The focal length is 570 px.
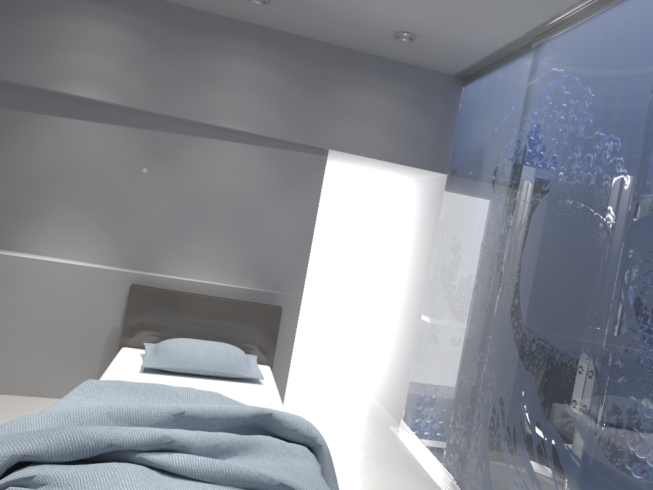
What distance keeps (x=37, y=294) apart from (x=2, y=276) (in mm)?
230

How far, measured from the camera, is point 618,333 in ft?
7.30

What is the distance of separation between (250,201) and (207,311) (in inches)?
33.4

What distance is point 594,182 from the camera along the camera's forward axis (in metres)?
2.56

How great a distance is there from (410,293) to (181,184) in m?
2.06

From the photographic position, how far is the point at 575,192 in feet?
8.82

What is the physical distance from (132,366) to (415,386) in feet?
6.75

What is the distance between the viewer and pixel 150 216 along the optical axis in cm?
396

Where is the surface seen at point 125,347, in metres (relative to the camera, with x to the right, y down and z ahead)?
(-1.32, 0.67, 3.70)

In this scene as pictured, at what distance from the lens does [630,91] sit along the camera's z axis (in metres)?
2.43

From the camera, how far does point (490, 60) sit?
152 inches

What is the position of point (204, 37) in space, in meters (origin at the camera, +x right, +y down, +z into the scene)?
(-0.84, -1.43, 3.90)

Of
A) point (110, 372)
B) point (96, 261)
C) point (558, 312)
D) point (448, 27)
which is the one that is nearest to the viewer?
point (558, 312)

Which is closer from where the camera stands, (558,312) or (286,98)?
(558,312)

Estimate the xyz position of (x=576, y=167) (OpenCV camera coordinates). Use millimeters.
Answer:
(1200, -371, 2711)

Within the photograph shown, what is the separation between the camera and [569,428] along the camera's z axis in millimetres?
2441

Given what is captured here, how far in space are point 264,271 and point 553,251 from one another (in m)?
2.08

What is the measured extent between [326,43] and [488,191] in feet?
5.25

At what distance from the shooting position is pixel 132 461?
199 cm

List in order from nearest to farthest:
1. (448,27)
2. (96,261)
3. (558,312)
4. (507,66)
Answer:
(558,312) < (448,27) < (507,66) < (96,261)

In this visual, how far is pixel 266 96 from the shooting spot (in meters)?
4.02

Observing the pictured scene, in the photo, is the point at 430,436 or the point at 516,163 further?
the point at 430,436

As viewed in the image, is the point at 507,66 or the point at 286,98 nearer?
the point at 507,66
